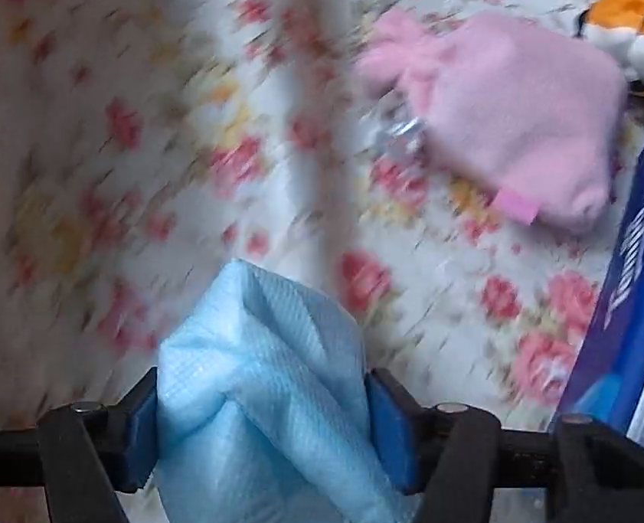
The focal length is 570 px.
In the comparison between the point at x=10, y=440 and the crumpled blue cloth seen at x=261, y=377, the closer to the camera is the point at x=10, y=440.
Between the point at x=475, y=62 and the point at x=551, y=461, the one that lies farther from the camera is the point at x=475, y=62.
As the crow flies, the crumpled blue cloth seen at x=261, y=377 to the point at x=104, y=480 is 5 cm.
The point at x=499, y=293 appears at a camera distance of 20 cm.
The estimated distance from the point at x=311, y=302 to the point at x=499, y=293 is 9 cm.
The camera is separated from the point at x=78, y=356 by 16 cm.
